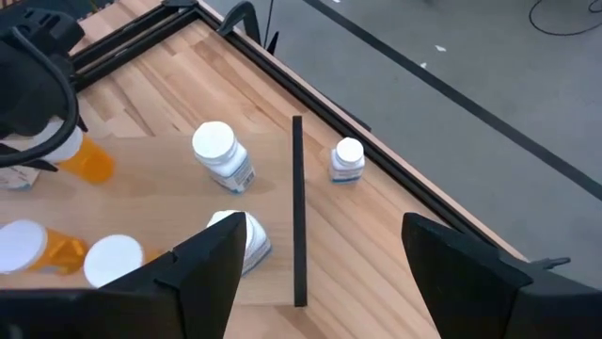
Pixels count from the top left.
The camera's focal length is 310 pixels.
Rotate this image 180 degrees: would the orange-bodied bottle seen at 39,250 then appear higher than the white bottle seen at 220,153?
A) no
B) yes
B
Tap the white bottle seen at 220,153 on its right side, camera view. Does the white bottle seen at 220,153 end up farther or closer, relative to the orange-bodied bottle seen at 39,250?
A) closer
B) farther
A
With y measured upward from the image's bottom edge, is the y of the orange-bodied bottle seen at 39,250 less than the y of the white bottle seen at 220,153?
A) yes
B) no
A
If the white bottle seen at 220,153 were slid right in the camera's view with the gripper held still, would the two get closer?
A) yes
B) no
A
